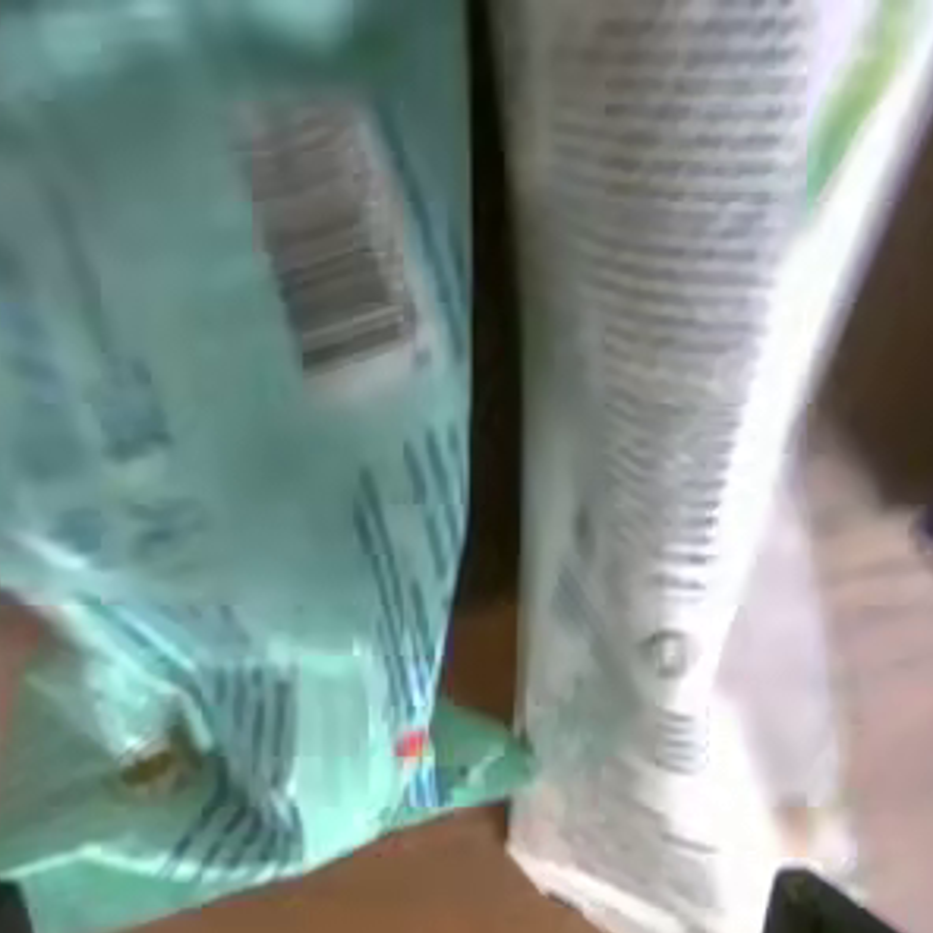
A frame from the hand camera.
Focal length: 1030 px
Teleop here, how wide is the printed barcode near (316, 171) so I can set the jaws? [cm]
1.3 cm

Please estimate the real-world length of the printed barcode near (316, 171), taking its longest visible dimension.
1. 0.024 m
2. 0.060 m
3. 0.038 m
1

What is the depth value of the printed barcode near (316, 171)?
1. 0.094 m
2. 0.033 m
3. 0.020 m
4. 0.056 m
1

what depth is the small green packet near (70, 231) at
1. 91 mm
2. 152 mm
1

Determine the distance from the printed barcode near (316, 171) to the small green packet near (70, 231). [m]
0.023 m

